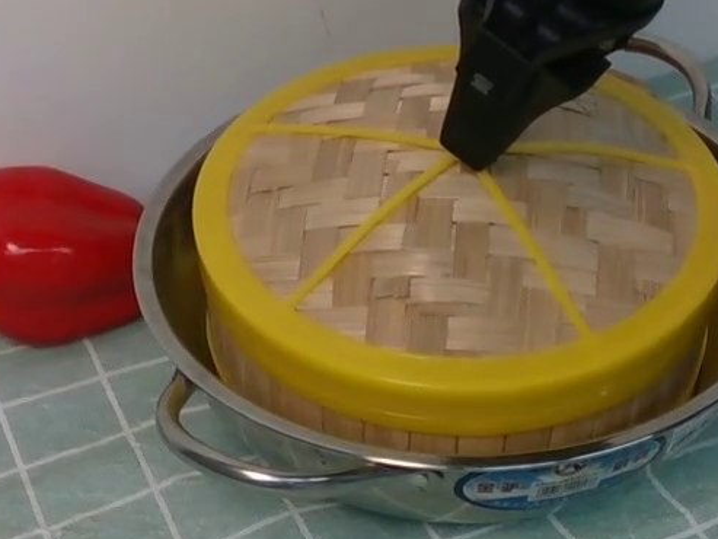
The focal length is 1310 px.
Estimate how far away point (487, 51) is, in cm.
44.7
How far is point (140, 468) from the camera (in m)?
0.554
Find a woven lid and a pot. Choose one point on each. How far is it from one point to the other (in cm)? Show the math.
Woven lid: at (468, 300), depth ≈ 48.0 cm
Pot: at (299, 463), depth ≈ 49.9 cm
Gap across the image ≈ 8.7 cm
Depth gap = 49.9 - 48.0 = 1.9 cm
Distance = √(gap across the image² + depth gap²) = √(8.7² + 1.9²) = 8.9 cm
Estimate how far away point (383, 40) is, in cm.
65.4
